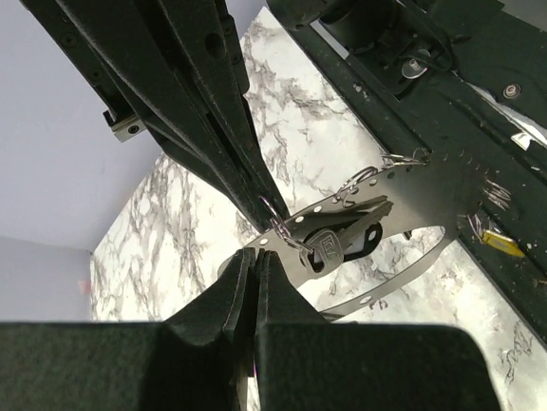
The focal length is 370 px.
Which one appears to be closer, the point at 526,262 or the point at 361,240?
the point at 361,240

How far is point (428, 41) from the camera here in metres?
0.360

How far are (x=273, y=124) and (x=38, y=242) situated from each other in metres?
0.683

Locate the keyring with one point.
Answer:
(326, 250)

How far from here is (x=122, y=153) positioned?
783 millimetres

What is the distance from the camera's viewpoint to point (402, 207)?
0.652 feet

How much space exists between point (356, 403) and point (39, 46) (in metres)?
0.736

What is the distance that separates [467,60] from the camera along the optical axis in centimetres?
33.2

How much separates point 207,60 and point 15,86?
0.646 m

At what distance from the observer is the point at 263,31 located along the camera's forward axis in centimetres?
60.8

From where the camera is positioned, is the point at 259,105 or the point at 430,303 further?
the point at 259,105

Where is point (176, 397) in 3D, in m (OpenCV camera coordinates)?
(-0.011, 0.022, 0.041)

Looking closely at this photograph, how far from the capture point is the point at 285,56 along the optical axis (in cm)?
54.4

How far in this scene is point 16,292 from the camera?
761 millimetres

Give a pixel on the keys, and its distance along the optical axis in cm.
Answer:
(345,244), 19.2 cm

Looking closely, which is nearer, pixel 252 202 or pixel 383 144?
pixel 252 202

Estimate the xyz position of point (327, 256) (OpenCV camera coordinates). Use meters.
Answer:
(0.028, 0.026, 0.191)

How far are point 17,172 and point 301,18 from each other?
665mm

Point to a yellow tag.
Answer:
[500,245]

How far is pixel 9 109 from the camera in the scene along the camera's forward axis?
649mm
